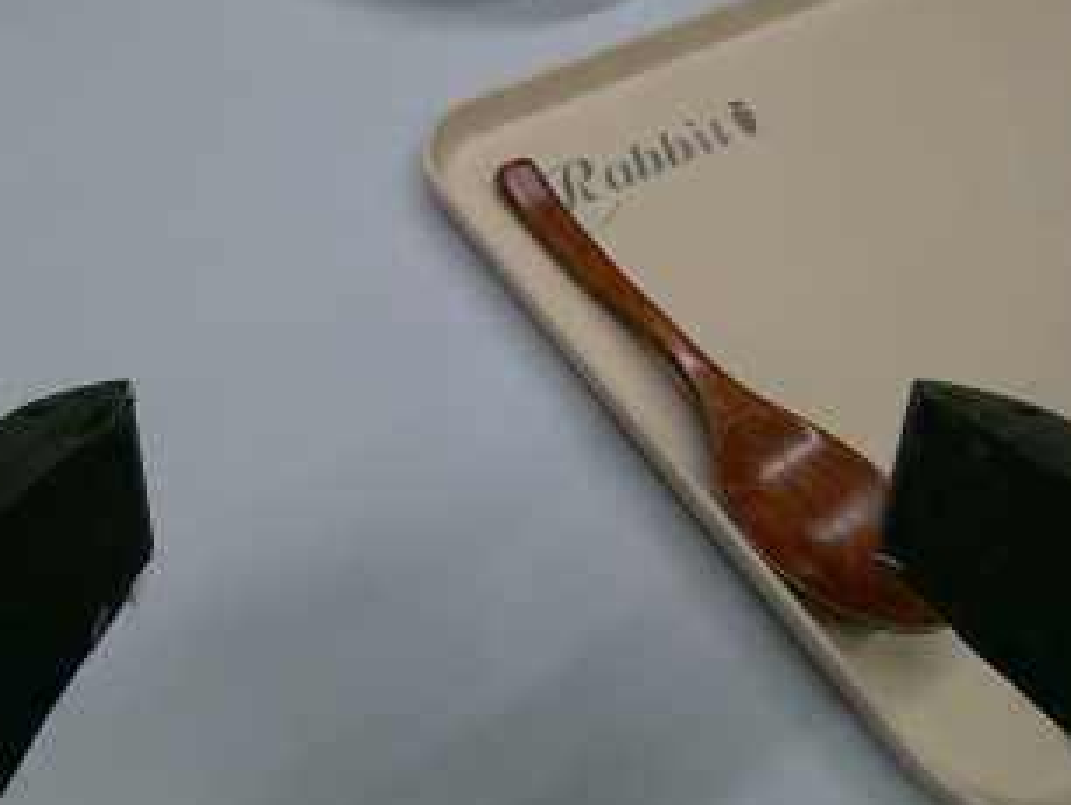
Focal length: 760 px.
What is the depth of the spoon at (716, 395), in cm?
22.3
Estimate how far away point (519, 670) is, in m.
0.179
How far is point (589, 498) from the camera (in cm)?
20.4
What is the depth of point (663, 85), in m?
0.296
